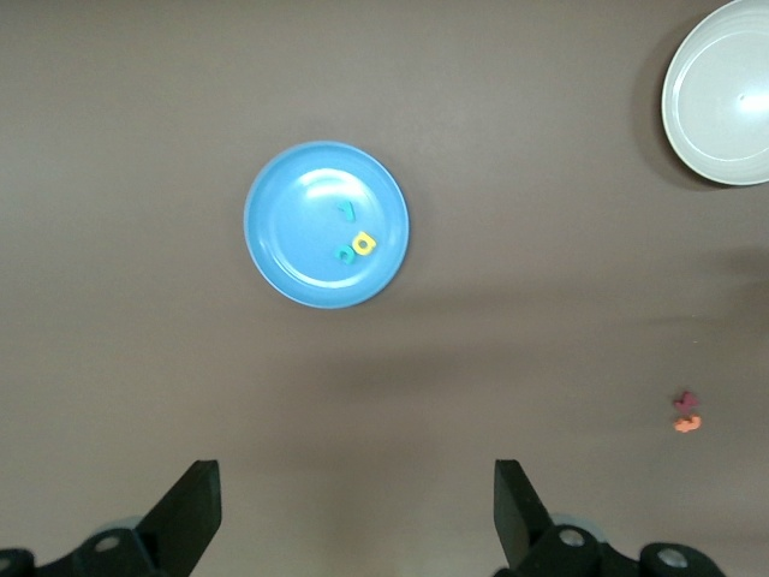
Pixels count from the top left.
Not the length, the width: how wide is the blue plate, in centimetres?
=> 19.7
